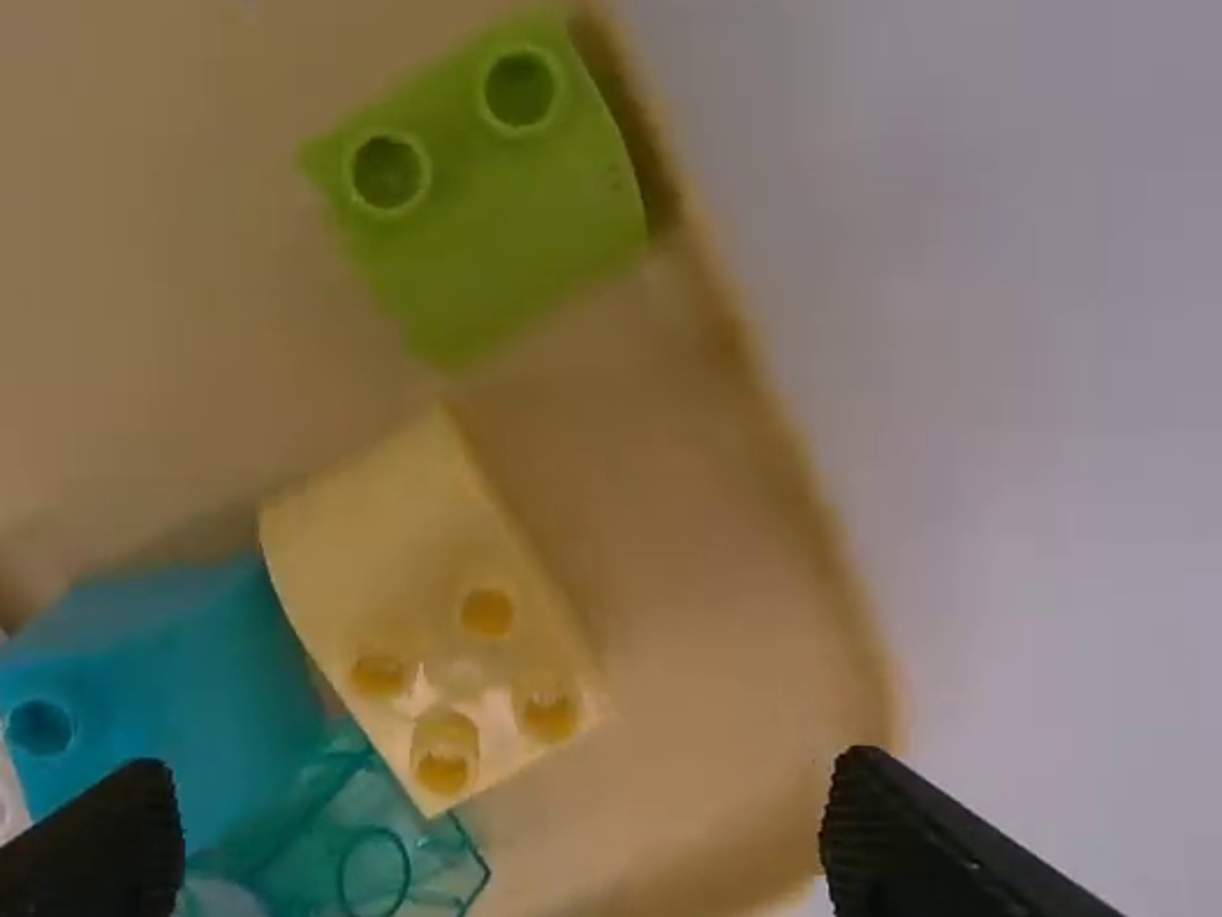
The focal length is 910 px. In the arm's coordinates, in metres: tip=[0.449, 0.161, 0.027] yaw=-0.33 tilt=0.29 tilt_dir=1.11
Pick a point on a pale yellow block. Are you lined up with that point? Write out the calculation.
Pale yellow block: pixel (401, 584)
Going straight down, the gripper lands at: (497, 689)
Gap right in the picture: about -0.012 m
Gap up in the picture: about 0.015 m
Picture right, in the arm's axes = (cos(yaw), sin(yaw)) = (cos(-0.33), sin(-0.33)) = (0.946, -0.324)
Picture up, in the arm's axes = (-sin(yaw), cos(yaw)) = (0.324, 0.946)
Move = gap right * picture right + gap up * picture up = -0.012 * (0.946, -0.324) + 0.015 * (0.324, 0.946) = (-0.006, 0.018) m
Target = tip + move = (0.449, 0.161) + (-0.006, 0.018) = (0.443, 0.179) m
Length of the move = sqrt((-0.006)^2 + 0.018^2) = 0.019 m
Lined up (within 0.02 m)? 0.019 < 0.02, so yes
